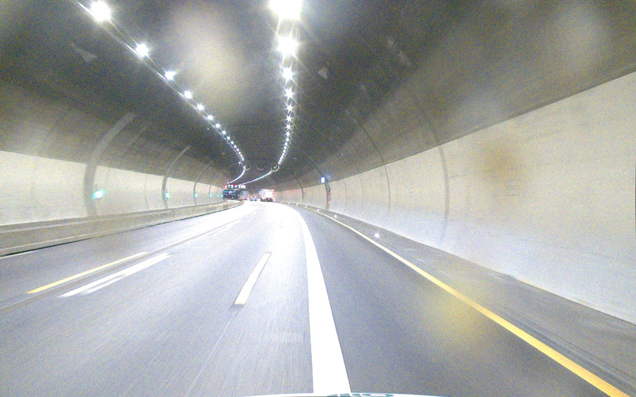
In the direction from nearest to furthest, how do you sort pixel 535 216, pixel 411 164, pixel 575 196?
pixel 575 196 < pixel 535 216 < pixel 411 164

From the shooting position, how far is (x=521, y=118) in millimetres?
10083

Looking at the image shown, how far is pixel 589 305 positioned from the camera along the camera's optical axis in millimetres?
7587

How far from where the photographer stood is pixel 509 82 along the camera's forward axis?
996 centimetres

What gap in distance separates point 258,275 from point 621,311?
20.2ft

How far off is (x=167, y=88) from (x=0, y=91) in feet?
39.9

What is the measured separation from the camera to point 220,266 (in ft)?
38.1

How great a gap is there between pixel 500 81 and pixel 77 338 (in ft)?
27.5

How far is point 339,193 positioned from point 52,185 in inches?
1139

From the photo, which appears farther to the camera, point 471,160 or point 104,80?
point 104,80

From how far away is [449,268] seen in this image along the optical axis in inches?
438

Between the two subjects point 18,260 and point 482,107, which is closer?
point 482,107

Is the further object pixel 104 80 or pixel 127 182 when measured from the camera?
pixel 127 182

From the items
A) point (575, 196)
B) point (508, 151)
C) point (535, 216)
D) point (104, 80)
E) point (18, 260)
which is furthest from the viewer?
point (104, 80)

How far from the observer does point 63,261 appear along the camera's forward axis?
1239 centimetres

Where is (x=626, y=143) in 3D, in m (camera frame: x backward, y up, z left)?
(-7.17, 0.66, -4.06)

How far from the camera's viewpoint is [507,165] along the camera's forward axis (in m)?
11.3

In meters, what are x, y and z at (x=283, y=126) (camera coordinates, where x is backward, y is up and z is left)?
(-49.03, 6.01, 3.66)

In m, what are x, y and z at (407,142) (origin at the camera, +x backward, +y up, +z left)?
(-19.88, 1.88, -3.14)

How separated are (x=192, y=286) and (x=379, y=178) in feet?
67.3

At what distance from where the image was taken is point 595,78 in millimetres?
7482

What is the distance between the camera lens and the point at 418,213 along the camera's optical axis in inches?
781

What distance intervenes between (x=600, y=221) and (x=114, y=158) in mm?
32642
